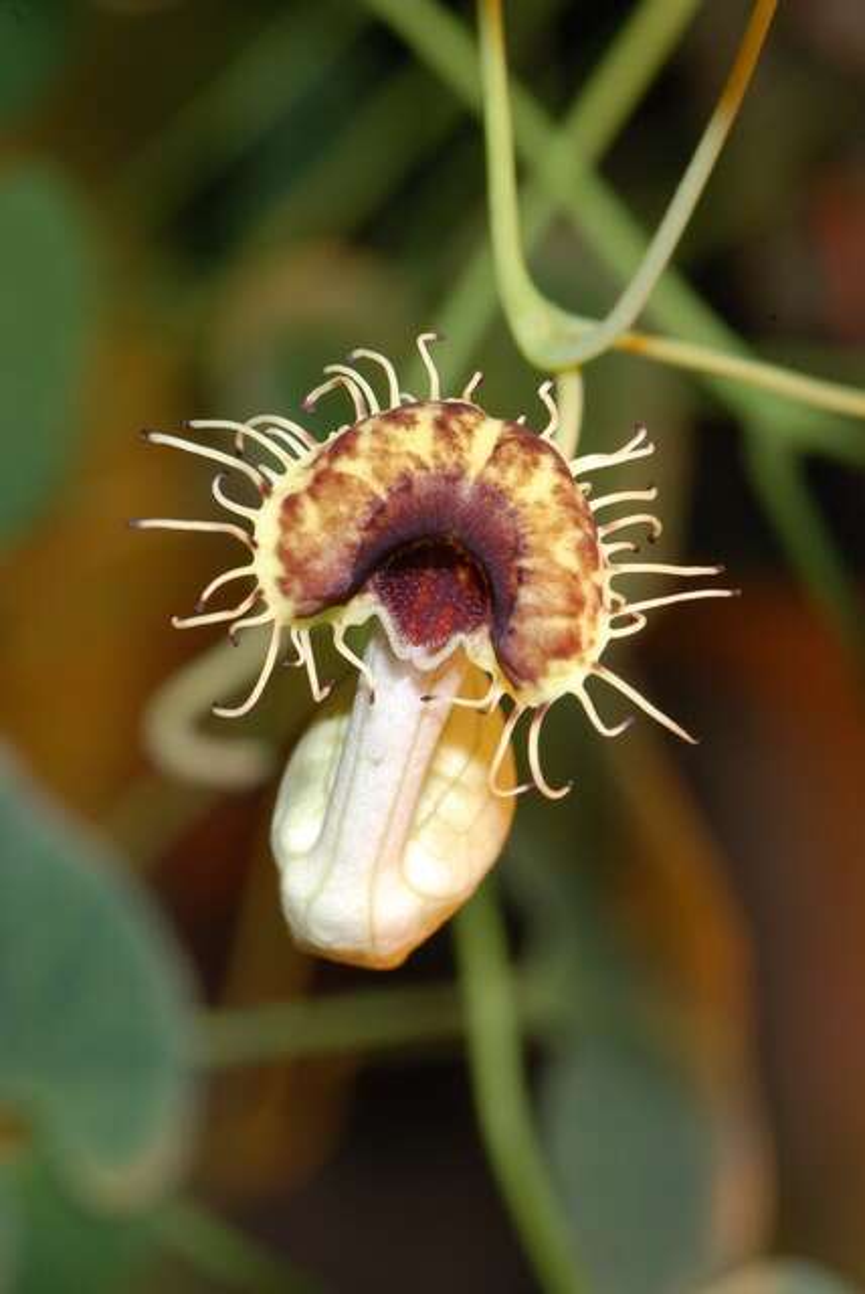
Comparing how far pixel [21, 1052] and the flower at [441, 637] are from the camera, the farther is pixel [21, 1052].
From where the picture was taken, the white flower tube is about 19.9 cm away.
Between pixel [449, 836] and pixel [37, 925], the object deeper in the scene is pixel [37, 925].
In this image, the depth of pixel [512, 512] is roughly 18.9 cm.
